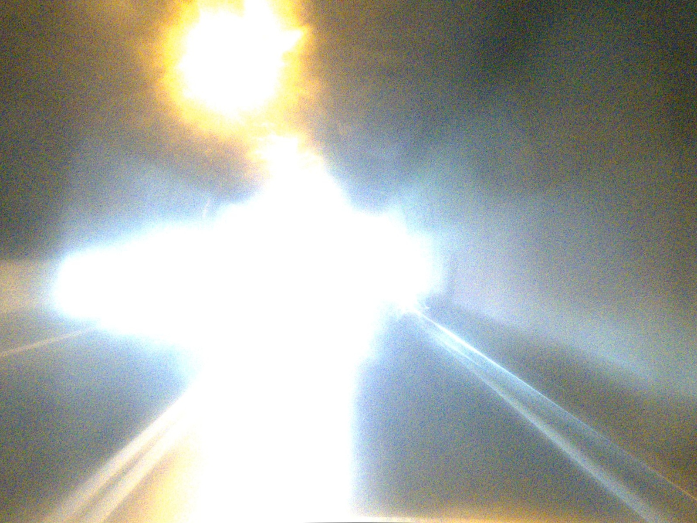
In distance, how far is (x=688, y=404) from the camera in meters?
6.74

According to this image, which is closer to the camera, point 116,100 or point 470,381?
point 470,381

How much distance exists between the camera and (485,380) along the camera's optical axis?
359 inches

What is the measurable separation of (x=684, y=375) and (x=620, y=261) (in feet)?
7.79

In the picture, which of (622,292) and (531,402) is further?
(622,292)

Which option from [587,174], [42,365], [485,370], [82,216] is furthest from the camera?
[82,216]

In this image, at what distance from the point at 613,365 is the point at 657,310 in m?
1.11

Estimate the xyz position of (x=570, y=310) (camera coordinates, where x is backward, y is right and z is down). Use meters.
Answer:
(-10.75, 3.40, 0.71)

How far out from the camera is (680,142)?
7497 mm

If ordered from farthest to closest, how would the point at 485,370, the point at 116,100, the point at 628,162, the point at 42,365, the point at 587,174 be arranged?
the point at 42,365 → the point at 116,100 → the point at 587,174 → the point at 485,370 → the point at 628,162

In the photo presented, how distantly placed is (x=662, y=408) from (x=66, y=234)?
50.7ft

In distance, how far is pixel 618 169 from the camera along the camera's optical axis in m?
9.11

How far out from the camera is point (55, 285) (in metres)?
17.5

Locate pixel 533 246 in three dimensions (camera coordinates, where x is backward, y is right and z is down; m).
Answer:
(-13.35, 3.52, -0.28)

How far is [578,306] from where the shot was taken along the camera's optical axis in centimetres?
1030

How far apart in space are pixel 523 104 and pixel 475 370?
16.9ft

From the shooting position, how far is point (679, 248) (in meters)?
7.54

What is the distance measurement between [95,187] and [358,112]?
7142mm

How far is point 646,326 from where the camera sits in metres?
8.09

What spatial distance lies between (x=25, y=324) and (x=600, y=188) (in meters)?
13.2

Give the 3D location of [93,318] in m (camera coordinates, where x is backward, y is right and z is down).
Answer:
(-16.88, -6.07, 1.30)

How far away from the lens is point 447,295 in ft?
78.6

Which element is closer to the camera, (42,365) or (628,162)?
(628,162)
